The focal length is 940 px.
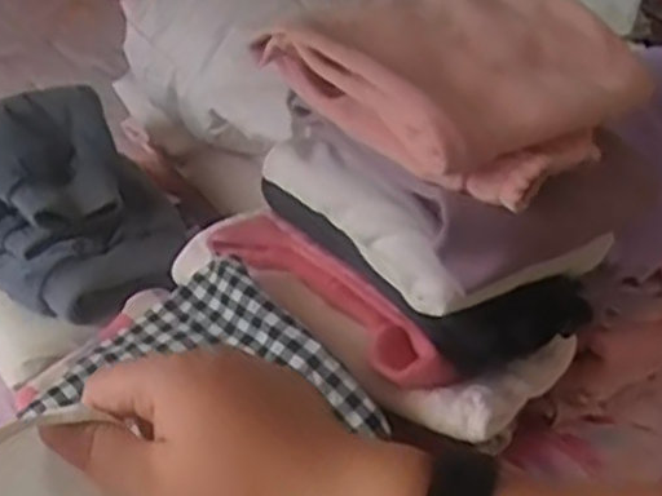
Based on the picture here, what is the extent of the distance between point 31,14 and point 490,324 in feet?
4.30

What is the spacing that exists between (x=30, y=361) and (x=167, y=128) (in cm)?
33.6

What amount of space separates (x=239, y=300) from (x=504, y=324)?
182 millimetres

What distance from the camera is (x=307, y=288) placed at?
70.3 centimetres

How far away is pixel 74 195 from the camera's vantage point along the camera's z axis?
2.697 ft

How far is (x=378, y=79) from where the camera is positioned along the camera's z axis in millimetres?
549

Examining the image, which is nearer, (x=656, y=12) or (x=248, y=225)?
(x=248, y=225)

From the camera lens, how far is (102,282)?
2.651ft

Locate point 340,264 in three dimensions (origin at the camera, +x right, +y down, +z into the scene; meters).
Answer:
(0.007, 0.012, 0.701)

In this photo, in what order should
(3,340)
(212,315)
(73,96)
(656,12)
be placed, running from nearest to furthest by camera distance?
1. (212,315)
2. (3,340)
3. (73,96)
4. (656,12)

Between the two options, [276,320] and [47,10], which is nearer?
[276,320]

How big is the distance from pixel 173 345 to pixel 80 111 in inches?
13.95

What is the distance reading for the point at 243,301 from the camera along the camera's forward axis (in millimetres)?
654

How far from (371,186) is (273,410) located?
324 millimetres

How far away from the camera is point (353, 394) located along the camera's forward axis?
0.60 m

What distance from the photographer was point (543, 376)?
69.0 cm

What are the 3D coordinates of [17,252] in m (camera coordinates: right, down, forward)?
(-0.280, 0.004, 0.827)

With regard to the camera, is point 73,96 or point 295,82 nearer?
point 295,82

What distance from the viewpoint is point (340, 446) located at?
0.34 meters

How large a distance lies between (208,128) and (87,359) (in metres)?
0.34

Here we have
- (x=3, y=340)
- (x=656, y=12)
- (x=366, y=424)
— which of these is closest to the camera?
(x=366, y=424)

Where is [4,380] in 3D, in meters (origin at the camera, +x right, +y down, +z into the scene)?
(-0.288, 0.117, 0.819)

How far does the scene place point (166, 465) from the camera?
335 mm
